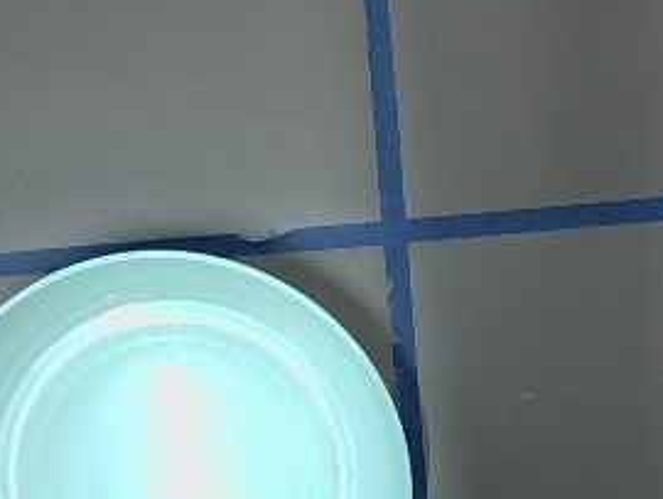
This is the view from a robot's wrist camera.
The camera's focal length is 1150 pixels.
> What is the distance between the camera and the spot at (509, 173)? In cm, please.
46.9 centimetres
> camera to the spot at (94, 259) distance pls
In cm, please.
46.1 centimetres
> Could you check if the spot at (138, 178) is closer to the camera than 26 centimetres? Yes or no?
no
